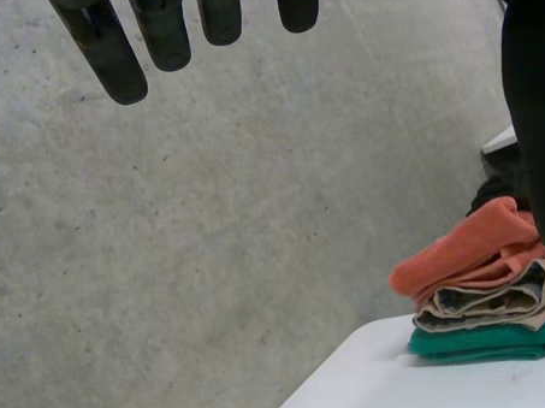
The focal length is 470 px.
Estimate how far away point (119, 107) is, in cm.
72.4
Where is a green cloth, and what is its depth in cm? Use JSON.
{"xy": [499, 342], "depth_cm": 56.8}
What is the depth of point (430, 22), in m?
1.710
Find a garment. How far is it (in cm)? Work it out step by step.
Location: (495, 243)
Opposite edges: (450, 233), (485, 286)
Span in the image = √((485 − 450)² + (286 − 233)²) = 64 px
True span ≈ 7.7 cm
Depth = focal length × true span / span in the image = 470 × 7.7 / 64 = 56.5 cm
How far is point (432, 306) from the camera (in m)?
0.630
